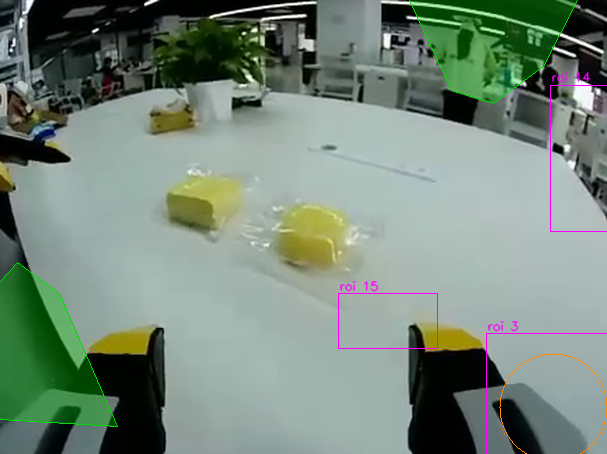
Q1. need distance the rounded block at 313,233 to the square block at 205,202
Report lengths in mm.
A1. As the crow flies, the rounded block at 313,233 to the square block at 205,202 is 148 mm.

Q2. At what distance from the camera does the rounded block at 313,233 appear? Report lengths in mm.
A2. Measured from the camera, the rounded block at 313,233 is 313 mm away.

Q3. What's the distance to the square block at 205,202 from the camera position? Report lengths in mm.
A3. Measured from the camera, the square block at 205,202 is 361 mm away.

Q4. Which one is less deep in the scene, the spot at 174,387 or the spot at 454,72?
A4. Between the spot at 454,72 and the spot at 174,387, the nearer to the camera turns out to be the spot at 174,387.

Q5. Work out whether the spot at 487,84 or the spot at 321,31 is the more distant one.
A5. Out of the spot at 487,84 and the spot at 321,31, the one further from the camera is the spot at 321,31.

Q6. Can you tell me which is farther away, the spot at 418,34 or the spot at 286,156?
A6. Of the spot at 418,34 and the spot at 286,156, the more distant from the viewpoint is the spot at 418,34.

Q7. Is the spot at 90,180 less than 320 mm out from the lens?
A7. No.

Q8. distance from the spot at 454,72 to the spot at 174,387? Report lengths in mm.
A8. The vector from the spot at 454,72 to the spot at 174,387 has a length of 2802 mm.

